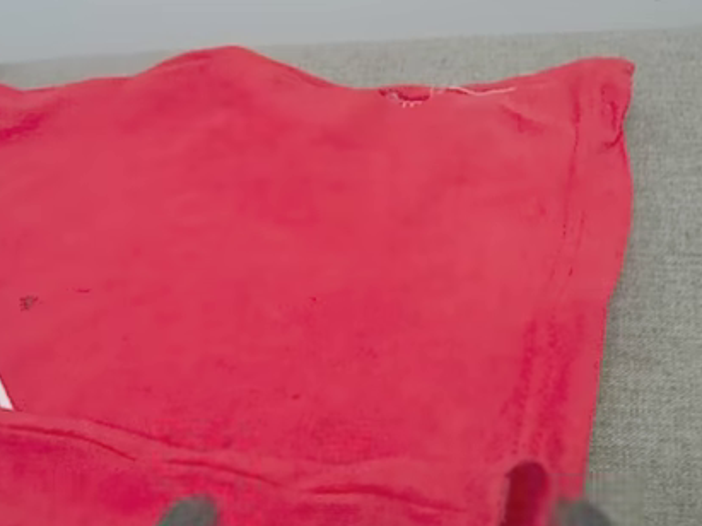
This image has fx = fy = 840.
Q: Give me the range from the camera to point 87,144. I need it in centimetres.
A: It's about 29.8 cm away.
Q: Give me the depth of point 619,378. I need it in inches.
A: It's 7.8 in away.
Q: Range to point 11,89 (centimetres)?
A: Its depth is about 32.8 cm.
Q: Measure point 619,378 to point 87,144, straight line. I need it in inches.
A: That's roughly 7.7 in.
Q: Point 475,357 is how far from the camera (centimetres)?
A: 20.6 cm, roughly.
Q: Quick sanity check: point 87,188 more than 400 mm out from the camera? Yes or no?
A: no
